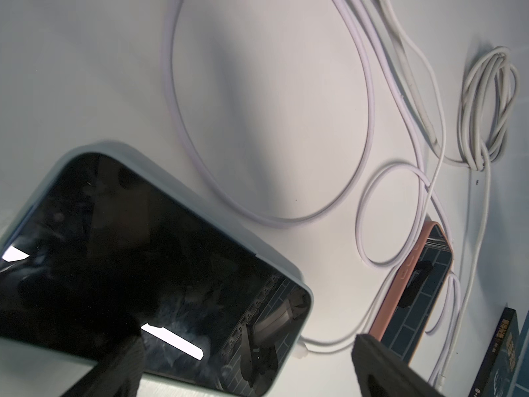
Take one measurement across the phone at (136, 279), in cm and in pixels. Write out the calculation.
True span ~ 14.7 cm
Edge pixels: (16, 226), (291, 348)
Span in pixels = sqrt((291 - 16)**2 + (348 - 226)**2) = 301 px
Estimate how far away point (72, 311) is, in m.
0.088
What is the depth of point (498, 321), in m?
0.412
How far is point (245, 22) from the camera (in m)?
0.113
